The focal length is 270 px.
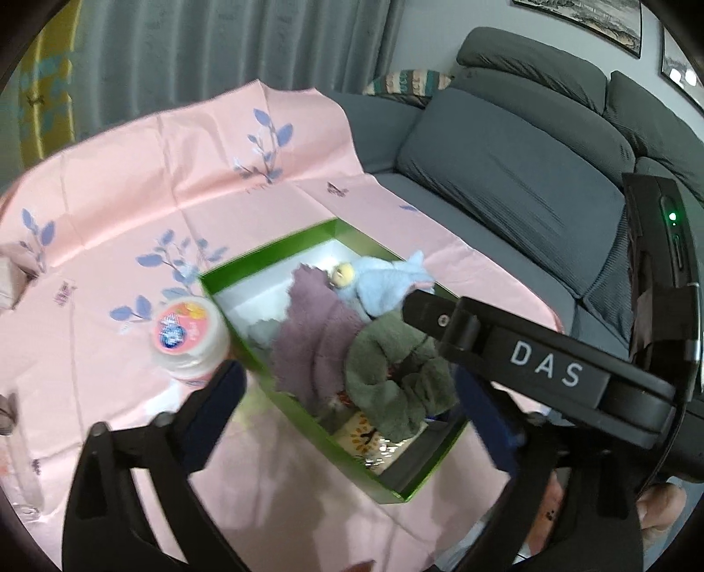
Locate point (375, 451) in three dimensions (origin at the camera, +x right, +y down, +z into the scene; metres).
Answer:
(0.019, 0.131, 0.187)

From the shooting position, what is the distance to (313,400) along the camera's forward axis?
0.18 metres

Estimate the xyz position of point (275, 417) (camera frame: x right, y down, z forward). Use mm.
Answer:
(-73, 124, 228)

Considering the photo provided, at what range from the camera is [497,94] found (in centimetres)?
59.7

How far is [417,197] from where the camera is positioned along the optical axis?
676 millimetres

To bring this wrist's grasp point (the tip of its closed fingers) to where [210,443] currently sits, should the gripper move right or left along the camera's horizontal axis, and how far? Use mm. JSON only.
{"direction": "left", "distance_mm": 49}

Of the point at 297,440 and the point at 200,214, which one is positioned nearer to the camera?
the point at 297,440

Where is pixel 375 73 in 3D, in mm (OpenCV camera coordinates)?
(119, -1076, 1043)

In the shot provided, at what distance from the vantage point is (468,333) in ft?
0.25

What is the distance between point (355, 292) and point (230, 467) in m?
0.20

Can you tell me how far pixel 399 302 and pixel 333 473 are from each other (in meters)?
0.16

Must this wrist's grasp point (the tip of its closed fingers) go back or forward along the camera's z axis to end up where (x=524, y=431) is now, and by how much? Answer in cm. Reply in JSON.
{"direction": "back", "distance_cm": 6.9}

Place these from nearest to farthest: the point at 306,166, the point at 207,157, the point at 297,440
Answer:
the point at 297,440, the point at 207,157, the point at 306,166

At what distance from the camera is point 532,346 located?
65 millimetres

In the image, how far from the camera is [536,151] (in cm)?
53.5

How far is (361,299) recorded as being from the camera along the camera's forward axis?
0.23 m

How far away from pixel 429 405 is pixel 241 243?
0.35 metres

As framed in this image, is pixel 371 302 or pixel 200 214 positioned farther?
pixel 200 214

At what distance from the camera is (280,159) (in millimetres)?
548

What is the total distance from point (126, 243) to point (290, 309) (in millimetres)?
390

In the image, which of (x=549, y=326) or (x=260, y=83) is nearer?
(x=549, y=326)

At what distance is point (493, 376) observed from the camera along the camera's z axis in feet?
0.23

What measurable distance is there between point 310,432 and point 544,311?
0.47 m

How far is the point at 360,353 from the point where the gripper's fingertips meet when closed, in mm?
64

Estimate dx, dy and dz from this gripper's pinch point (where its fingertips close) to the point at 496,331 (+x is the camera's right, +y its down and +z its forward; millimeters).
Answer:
(45, -21, -56)

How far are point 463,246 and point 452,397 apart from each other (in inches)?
16.48

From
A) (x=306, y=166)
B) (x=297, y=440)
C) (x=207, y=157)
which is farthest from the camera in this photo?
(x=306, y=166)
